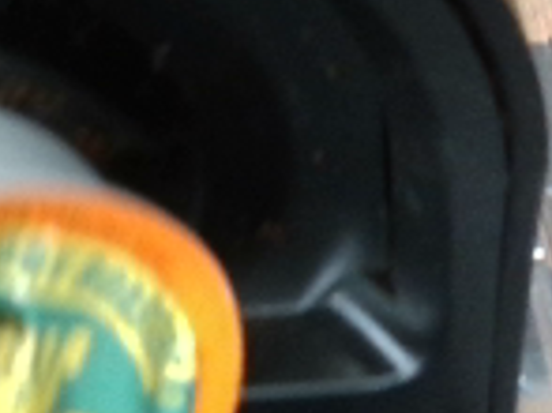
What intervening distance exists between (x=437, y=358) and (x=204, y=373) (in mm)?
37

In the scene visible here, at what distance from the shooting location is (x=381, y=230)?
0.119 meters

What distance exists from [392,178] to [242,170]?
1.5 cm

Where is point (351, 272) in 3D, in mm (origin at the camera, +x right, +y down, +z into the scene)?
(8, 7, 125)

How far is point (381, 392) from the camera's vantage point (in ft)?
0.422

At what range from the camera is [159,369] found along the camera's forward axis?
92 millimetres

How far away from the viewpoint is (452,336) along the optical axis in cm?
11.9

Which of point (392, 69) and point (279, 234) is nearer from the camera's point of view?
point (392, 69)

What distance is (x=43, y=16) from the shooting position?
8.8 cm

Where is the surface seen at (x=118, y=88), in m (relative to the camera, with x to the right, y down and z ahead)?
(-0.013, -0.010, 0.092)

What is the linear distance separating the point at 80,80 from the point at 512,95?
0.110 ft

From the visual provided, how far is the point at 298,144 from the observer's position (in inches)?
4.24

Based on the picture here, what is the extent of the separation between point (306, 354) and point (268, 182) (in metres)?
0.025

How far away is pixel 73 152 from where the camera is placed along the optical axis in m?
0.092

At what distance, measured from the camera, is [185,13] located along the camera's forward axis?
93 mm

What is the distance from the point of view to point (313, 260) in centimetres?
12.4

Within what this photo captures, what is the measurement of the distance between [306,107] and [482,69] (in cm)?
2.1

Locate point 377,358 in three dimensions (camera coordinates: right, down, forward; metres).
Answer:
(0.011, 0.016, 0.126)

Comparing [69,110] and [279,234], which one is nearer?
[69,110]
